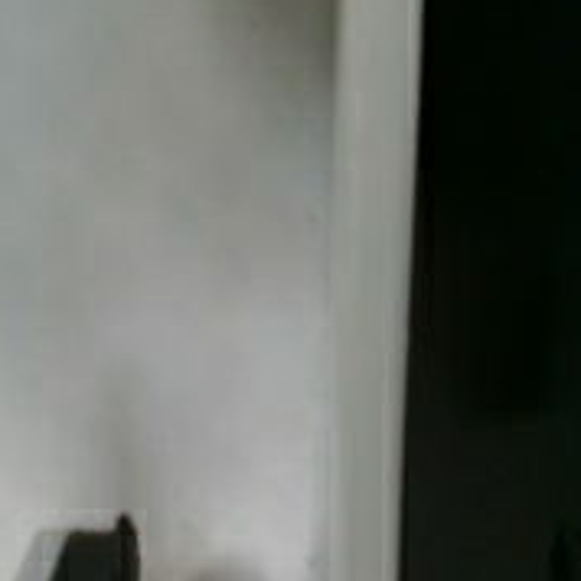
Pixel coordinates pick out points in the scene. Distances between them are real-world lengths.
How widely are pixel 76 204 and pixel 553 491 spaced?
0.085 meters

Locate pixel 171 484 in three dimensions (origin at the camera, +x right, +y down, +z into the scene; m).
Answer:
(-0.022, 0.020, 0.095)

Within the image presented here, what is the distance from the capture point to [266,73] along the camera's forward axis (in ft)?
0.276

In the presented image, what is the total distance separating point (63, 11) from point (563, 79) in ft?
0.248

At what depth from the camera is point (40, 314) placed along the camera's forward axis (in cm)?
8.9

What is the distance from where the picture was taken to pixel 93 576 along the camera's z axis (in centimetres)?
7.5

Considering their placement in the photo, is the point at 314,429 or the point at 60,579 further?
the point at 314,429

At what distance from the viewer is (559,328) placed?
0.277ft

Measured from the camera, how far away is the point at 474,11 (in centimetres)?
7.2

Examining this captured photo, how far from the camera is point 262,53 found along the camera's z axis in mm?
84

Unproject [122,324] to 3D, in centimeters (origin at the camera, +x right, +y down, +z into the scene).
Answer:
(-2.9, 0.3, 9.0)

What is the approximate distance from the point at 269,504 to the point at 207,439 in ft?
0.045

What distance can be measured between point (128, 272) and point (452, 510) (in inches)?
2.34

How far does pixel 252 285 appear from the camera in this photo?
90mm

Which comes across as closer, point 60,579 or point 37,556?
point 60,579

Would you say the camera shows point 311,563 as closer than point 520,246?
No

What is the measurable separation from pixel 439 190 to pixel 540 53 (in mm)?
18

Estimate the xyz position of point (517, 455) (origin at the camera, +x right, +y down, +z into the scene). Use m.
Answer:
(0.038, 0.016, 0.086)

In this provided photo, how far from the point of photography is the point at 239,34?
8.3 centimetres

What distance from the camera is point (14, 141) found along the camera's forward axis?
0.277 feet
